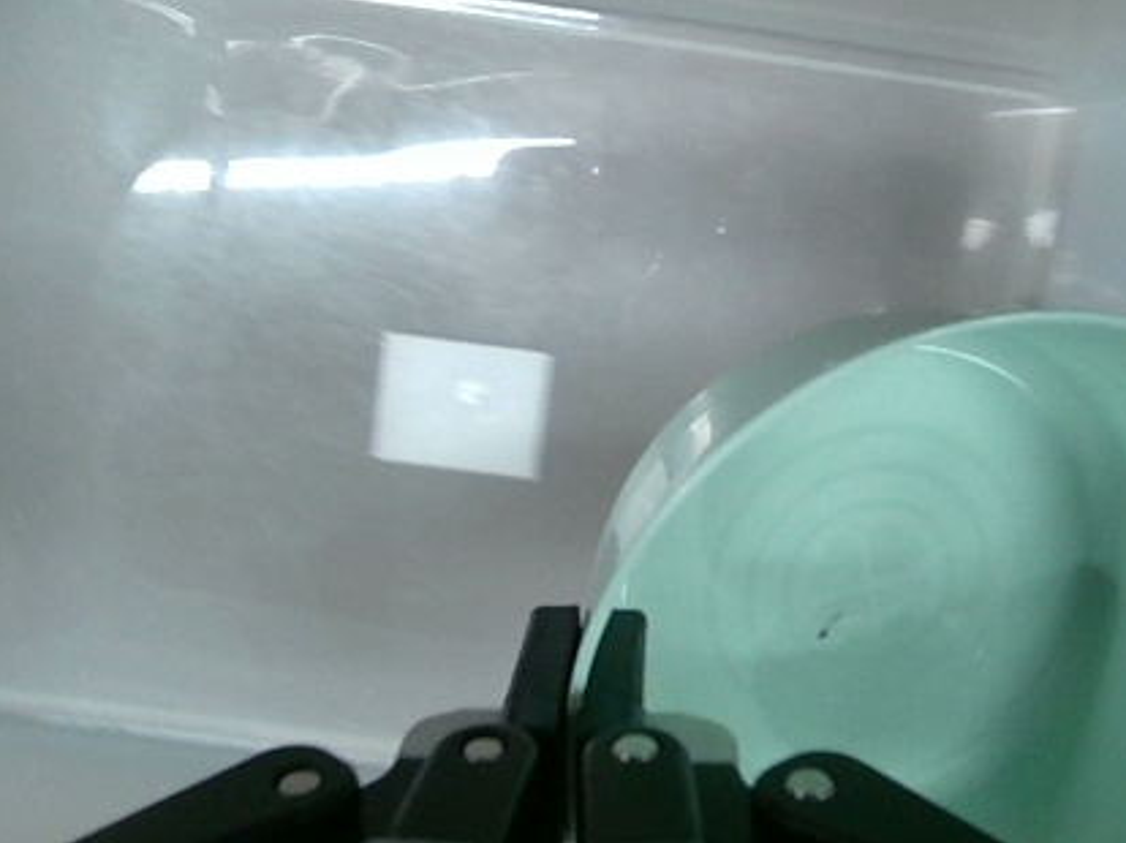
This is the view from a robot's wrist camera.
Prompt: the white label at (463, 406) how wide
Measure in mm. No need to be exact. Say it as you would aloud.
Response: forty-eight millimetres

Prompt: Ranking the mint-green bowl at (1048, 602) and the white label at (463, 406) by distance from the camera, which comes out farther?
Response: the white label

